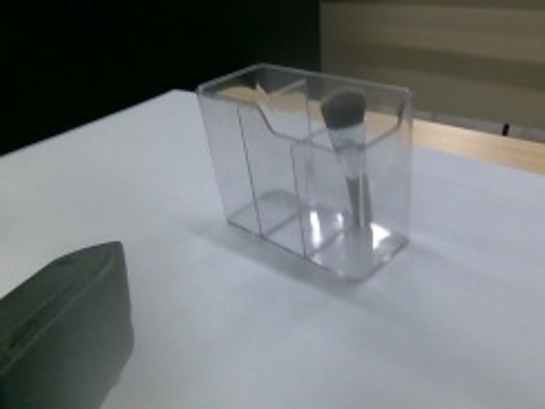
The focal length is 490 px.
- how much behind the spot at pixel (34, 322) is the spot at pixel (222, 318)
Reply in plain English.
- Along the optical axis, the spot at pixel (222, 318) is offset behind the spot at pixel (34, 322) by 20.9 centimeters.
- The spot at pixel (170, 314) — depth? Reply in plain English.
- Seen from the camera, the spot at pixel (170, 314) lies at a depth of 28.5 centimeters.
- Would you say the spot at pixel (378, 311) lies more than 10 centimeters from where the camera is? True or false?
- true
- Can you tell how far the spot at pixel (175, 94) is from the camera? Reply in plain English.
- The camera sees the spot at pixel (175, 94) at a depth of 64.9 centimeters.
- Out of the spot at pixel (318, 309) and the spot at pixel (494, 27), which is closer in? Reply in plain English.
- In this photo, of the spot at pixel (318, 309) and the spot at pixel (494, 27), the one closer to the camera is the spot at pixel (318, 309).
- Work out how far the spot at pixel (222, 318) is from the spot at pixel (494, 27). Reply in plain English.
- The spot at pixel (222, 318) and the spot at pixel (494, 27) are 135.3 centimeters apart.
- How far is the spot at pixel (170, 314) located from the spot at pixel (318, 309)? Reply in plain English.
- A straight line from the spot at pixel (170, 314) to the spot at pixel (318, 309) would be 8.6 centimeters long.
